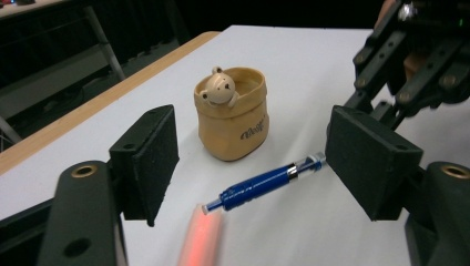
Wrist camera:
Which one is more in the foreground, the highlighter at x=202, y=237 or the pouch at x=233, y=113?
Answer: The highlighter.
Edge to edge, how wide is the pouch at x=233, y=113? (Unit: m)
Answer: 0.075 m.
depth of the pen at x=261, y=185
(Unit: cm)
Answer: 14.6 cm.
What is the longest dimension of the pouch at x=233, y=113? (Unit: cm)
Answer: 10.7 cm.
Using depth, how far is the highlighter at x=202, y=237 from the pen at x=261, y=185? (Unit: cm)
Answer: 8.5 cm.
